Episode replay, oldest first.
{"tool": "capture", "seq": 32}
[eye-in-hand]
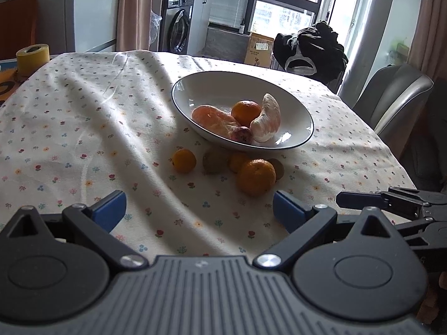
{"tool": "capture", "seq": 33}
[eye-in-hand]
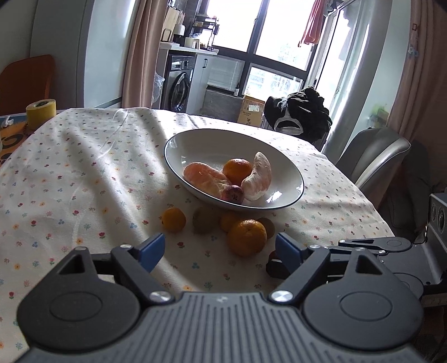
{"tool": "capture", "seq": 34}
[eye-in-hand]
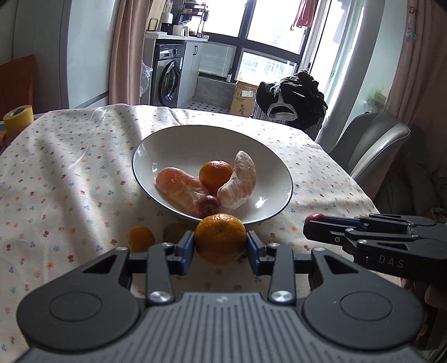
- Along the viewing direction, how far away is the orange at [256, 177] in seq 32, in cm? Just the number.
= 22.1
